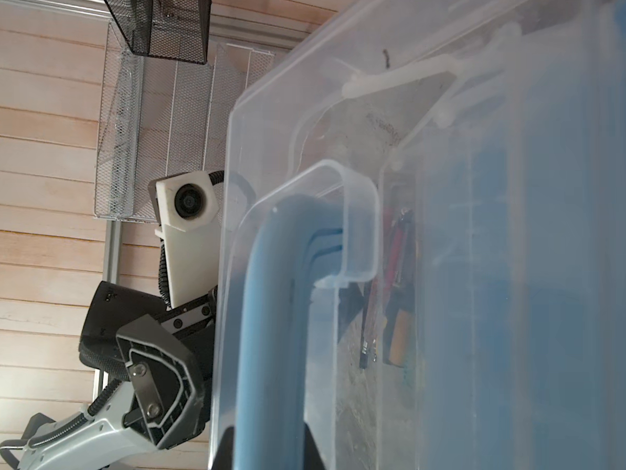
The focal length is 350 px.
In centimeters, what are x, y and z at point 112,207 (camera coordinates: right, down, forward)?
(-39.5, -5.0, 63.7)

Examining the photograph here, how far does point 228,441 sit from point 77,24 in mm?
863

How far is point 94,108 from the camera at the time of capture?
0.674 metres

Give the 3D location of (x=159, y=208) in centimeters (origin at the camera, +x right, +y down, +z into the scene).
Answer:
(-10.0, -1.6, 21.5)

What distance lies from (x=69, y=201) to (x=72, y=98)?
0.199m

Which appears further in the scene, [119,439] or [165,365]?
[119,439]

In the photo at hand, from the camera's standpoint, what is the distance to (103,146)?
616 mm

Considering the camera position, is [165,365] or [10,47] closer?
[165,365]

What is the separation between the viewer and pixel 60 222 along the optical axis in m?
0.662

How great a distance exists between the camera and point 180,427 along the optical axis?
172mm

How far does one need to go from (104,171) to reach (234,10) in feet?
1.302

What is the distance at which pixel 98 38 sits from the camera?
67.0 cm

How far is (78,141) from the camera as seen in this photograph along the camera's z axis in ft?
2.189

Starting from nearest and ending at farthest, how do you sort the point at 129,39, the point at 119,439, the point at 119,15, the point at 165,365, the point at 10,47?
1. the point at 165,365
2. the point at 119,439
3. the point at 119,15
4. the point at 129,39
5. the point at 10,47

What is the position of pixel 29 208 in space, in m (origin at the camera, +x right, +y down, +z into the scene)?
(-0.587, -0.053, 0.644)

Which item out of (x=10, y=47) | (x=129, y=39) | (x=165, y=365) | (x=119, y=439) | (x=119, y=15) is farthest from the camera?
(x=10, y=47)

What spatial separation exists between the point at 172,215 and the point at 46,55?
2.310 ft

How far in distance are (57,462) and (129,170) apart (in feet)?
1.601

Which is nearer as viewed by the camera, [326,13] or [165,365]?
[165,365]

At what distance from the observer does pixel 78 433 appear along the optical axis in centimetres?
33.1

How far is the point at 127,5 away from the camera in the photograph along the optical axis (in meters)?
0.470

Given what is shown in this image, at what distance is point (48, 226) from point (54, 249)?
0.048 metres

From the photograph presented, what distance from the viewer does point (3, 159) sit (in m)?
0.627
